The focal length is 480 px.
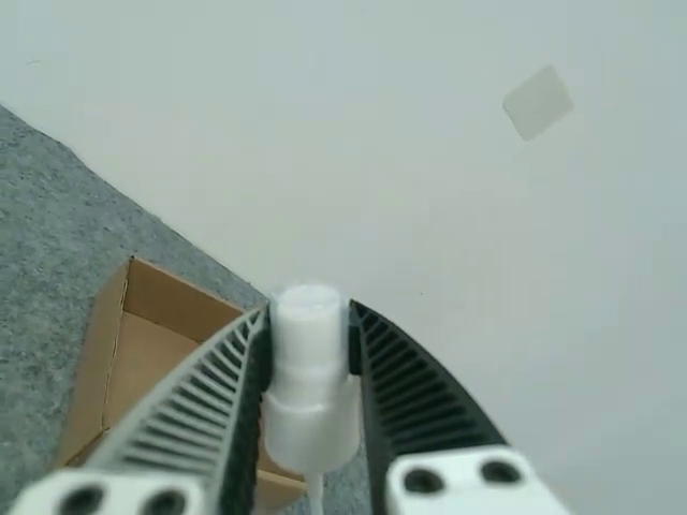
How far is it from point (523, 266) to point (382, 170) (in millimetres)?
240

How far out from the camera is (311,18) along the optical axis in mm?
495

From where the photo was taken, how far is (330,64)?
1.706 feet

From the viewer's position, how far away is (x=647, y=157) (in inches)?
22.88

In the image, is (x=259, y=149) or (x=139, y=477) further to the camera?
(x=259, y=149)

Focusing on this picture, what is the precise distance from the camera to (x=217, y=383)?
100 mm

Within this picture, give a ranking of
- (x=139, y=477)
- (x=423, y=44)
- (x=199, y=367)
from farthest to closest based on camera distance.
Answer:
(x=423, y=44) > (x=199, y=367) > (x=139, y=477)

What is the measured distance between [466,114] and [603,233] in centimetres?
25.2

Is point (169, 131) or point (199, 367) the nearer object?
point (199, 367)

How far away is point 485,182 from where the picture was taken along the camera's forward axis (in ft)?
1.953

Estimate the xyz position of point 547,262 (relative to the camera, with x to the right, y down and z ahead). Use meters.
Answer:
(0.276, 0.000, 0.654)

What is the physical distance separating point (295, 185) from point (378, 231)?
123 mm

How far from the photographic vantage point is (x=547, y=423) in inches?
32.29

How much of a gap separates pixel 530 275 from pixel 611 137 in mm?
197

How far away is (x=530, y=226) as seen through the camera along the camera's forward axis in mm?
627

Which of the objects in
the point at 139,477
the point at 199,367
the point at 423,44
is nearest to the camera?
the point at 139,477

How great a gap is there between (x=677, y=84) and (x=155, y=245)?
2.013ft

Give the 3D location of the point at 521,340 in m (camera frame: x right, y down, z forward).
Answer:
(0.267, 0.118, 0.727)

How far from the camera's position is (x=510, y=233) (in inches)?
24.82

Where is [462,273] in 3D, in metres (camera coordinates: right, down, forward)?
(0.163, 0.015, 0.664)

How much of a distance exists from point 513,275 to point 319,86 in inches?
14.13

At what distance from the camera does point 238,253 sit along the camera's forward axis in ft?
2.104

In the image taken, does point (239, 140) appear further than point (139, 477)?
Yes
